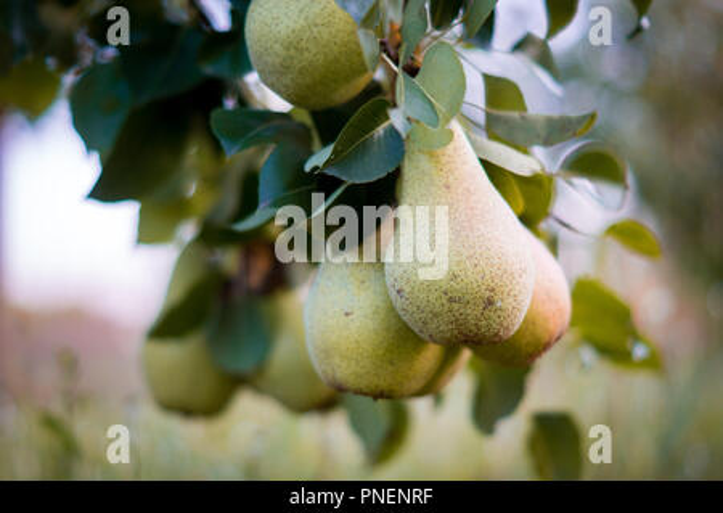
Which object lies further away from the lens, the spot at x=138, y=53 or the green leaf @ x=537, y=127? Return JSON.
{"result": "spot at x=138, y=53"}
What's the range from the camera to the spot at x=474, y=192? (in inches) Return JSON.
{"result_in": 19.6}
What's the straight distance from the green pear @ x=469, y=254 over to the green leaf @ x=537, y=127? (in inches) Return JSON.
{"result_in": 4.1}
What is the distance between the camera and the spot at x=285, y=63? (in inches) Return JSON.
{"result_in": 20.3}
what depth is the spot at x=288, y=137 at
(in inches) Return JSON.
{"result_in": 22.0}
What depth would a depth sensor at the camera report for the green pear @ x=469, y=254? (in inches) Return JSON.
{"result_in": 18.6}
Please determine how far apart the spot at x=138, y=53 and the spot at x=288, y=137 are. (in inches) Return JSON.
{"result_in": 6.1}
